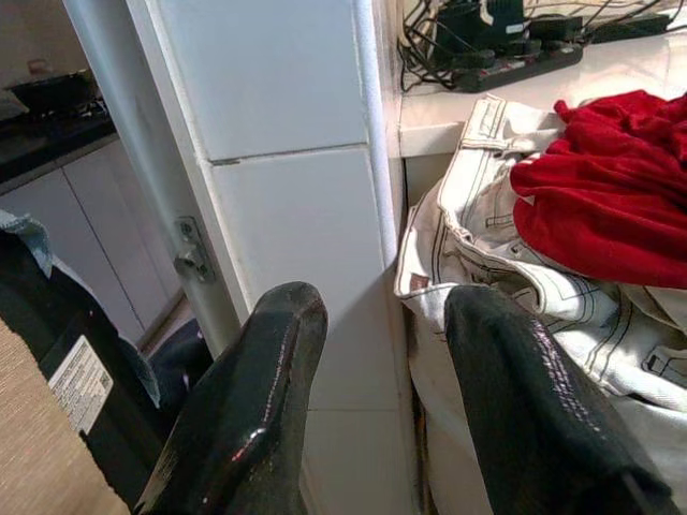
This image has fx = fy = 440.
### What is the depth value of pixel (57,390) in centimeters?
26.0 cm

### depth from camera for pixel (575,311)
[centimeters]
24.8 cm

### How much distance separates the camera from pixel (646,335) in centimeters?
24.1 cm

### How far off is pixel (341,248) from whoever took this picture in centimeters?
34.7 cm

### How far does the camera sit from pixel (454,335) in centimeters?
9.7 cm

